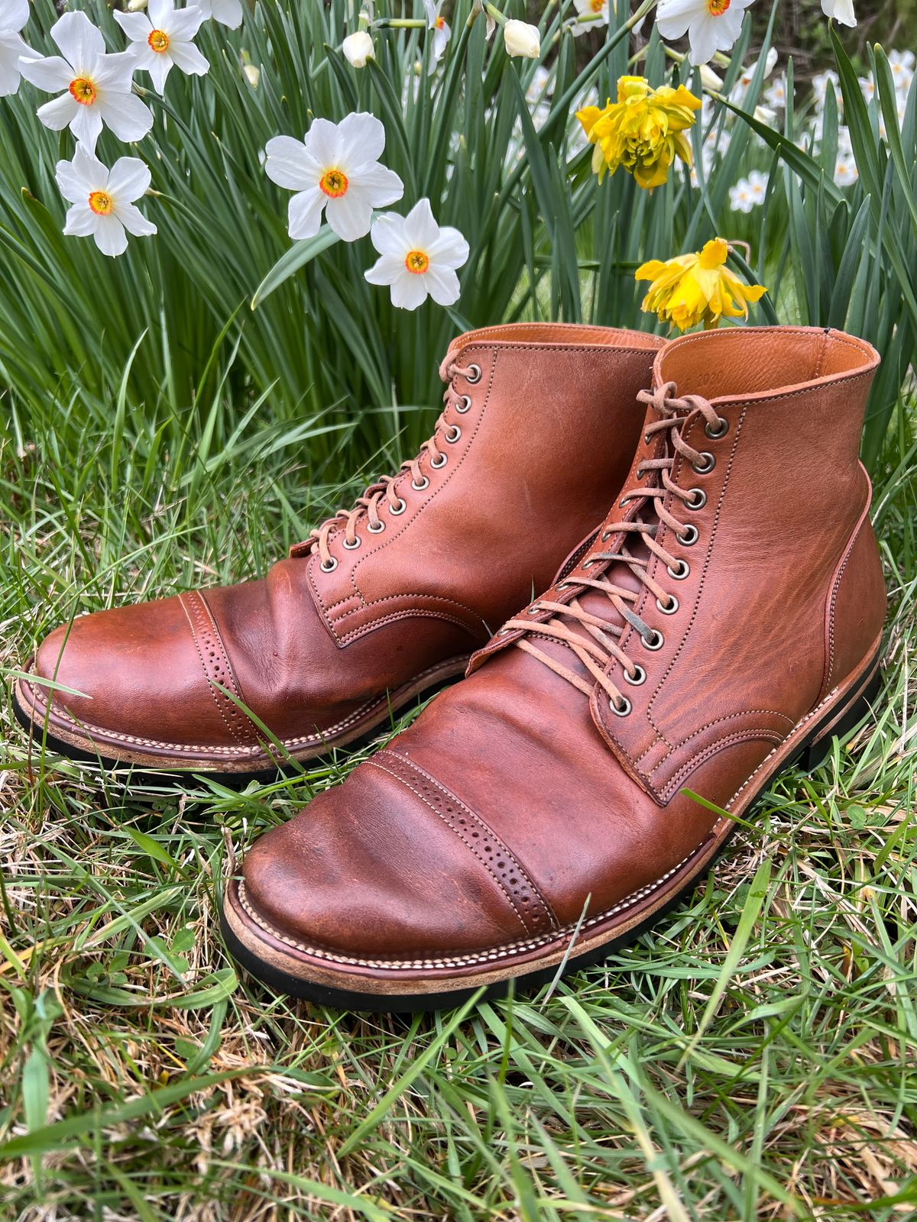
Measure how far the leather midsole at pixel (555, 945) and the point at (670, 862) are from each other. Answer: Approximately 55 millimetres
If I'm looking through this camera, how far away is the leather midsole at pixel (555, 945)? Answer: Approximately 425 millimetres
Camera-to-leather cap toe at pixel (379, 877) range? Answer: Approximately 412 millimetres
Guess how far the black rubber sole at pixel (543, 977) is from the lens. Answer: Approximately 427 millimetres
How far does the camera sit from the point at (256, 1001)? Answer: Approximately 424 millimetres
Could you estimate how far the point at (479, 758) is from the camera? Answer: Approximately 441 millimetres
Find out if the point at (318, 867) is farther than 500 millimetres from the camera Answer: No
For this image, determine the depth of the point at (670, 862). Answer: Approximately 444 millimetres
